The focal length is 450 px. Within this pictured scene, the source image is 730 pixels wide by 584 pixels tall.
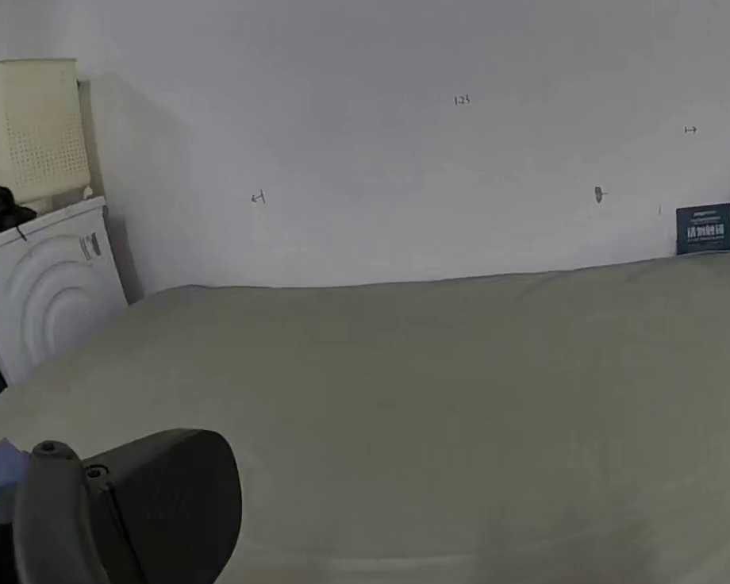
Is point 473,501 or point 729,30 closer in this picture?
point 473,501

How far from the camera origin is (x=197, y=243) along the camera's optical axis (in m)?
1.486

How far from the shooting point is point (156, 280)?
1615mm

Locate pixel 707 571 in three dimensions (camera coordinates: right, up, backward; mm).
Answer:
(294, -293, -297)

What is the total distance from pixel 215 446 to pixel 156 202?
1.591 metres

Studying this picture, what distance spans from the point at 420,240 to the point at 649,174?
65.0 centimetres

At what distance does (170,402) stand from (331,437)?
14.17 inches

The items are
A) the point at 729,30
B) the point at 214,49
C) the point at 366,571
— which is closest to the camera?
the point at 366,571

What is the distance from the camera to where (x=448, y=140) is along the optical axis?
1106mm

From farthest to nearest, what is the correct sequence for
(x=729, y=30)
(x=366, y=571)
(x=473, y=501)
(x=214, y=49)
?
(x=214, y=49) → (x=729, y=30) → (x=473, y=501) → (x=366, y=571)

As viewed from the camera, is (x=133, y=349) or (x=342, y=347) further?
(x=133, y=349)

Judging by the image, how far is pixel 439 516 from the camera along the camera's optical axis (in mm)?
484

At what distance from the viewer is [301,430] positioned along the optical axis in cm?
69.1

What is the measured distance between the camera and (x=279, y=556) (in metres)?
0.472

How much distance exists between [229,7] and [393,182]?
73.8cm

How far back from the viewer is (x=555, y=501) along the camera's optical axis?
45.4cm

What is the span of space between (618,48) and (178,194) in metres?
1.406

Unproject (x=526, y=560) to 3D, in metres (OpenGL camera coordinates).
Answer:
(0.142, -0.282, -0.396)

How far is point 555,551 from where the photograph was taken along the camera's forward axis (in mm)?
393

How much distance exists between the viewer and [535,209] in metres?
1.101

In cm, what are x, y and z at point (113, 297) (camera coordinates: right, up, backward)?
(-89.7, -5.2, -148.0)

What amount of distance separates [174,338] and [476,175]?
0.888 meters

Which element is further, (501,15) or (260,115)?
(260,115)
